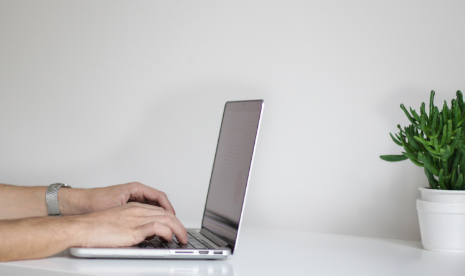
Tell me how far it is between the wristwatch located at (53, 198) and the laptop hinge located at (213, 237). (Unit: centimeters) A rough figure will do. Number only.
30
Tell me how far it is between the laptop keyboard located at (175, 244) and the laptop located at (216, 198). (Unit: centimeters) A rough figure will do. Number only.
15
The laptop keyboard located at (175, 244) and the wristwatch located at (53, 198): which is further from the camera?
wristwatch
